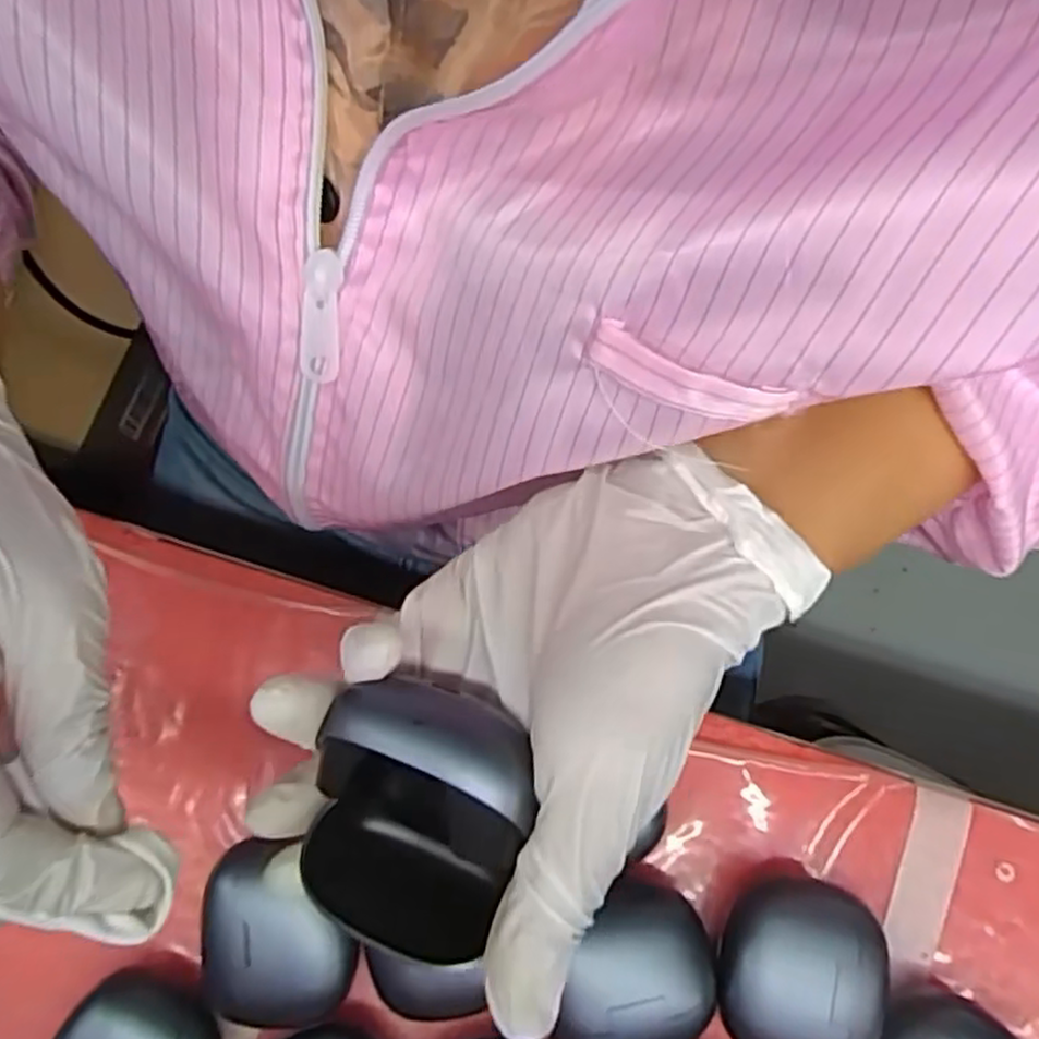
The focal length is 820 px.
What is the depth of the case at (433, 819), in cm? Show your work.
Endpoints: (417, 675), (419, 962)
Physical size ≈ 7.2 cm
Size in pixels = √((419 - 417)² + (962 - 675)²) = 287 px
Depth = focal length · physical size / size in pixels = 820 · 7.2 / 287 = 20.6 cm
